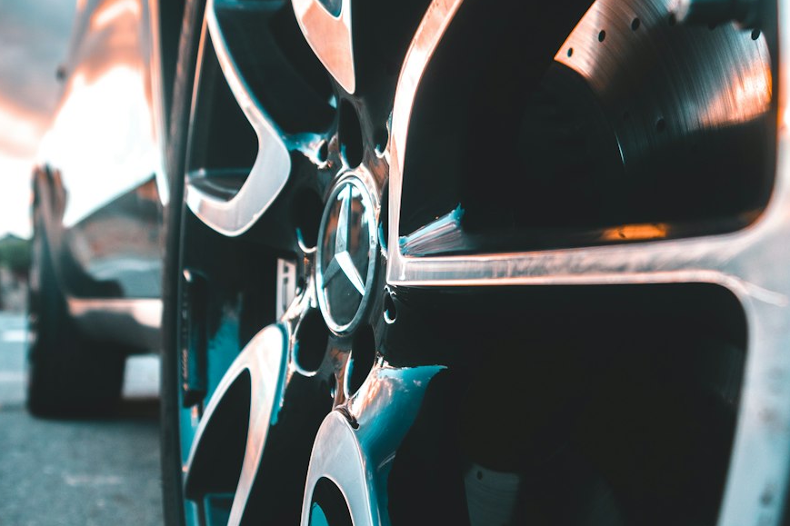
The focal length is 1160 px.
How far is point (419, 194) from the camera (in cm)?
46.4
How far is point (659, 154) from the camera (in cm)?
44.7
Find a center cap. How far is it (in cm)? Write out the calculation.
Location: (345, 254)
Endpoints: (340, 332), (352, 175)
Apparent span = sqrt((352 - 340)**2 + (332 - 175)**2) = 157 px
True span ~ 7.1 cm
Depth = focal length * true span / apparent span = 1160 * 7.1 / 157 = 52.5 cm
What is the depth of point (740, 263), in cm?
31.0
